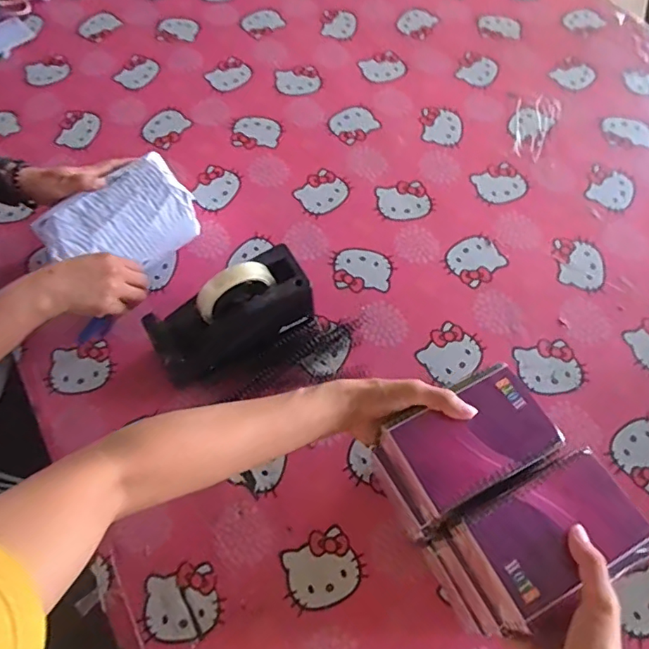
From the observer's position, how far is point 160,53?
103.3cm

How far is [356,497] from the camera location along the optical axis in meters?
0.612

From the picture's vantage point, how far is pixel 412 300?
73.3 cm

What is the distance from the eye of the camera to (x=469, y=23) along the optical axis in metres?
1.043

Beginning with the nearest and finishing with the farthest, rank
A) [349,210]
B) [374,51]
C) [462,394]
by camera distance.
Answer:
[462,394], [349,210], [374,51]

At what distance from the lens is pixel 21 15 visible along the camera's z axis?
109.6cm

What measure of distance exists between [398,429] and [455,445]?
5.3cm

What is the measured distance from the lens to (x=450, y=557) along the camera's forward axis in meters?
0.513

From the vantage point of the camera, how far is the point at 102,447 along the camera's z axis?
15.64 inches

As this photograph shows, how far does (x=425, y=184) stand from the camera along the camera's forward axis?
83.2cm

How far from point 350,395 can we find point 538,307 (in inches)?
14.76

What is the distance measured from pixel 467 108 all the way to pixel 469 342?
467mm

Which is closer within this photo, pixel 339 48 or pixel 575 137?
pixel 575 137

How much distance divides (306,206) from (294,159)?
0.342 feet

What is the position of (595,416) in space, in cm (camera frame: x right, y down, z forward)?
(33.9, 11.5, 65.4)

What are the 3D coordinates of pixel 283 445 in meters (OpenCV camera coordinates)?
(-0.036, 0.107, 0.463)

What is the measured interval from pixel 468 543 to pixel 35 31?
1.255m

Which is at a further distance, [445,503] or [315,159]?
[315,159]

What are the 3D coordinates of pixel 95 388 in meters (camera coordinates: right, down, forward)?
(-0.305, 0.085, 0.696)

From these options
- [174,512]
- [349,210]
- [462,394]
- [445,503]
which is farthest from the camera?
[349,210]

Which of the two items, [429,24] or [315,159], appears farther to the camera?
[429,24]

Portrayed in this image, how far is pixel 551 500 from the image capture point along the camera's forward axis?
43.3cm

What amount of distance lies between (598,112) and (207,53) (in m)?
0.735
